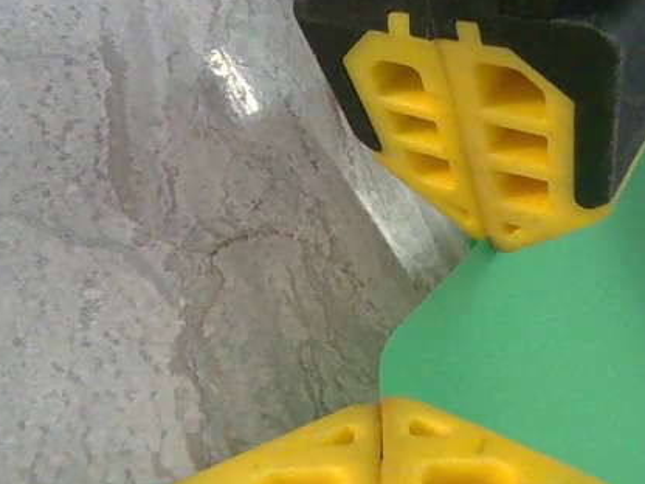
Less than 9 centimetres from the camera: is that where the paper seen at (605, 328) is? Nope.
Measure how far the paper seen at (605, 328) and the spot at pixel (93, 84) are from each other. Approximately 14 centimetres.
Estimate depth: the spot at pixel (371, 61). The spot at pixel (371, 61) sits about 10 centimetres away.
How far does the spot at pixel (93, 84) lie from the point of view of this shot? Around 14 centimetres.
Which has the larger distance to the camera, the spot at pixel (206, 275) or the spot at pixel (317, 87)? I'd go with the spot at pixel (317, 87).
